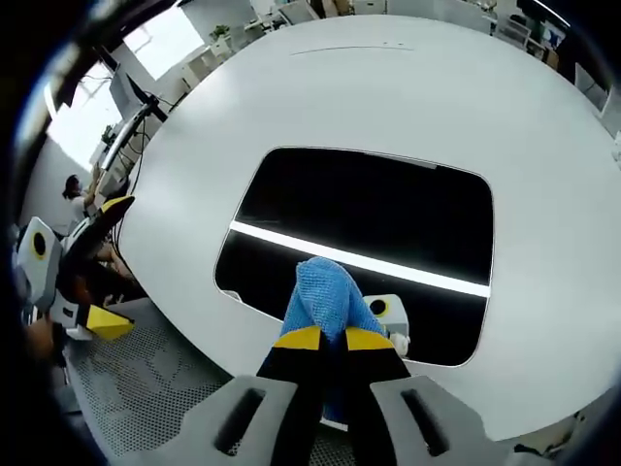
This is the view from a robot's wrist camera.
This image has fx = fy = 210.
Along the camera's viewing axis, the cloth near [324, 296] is 104 millimeters out.
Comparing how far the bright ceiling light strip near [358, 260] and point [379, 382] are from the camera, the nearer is point [379, 382].
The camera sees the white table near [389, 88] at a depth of 227 millimeters.
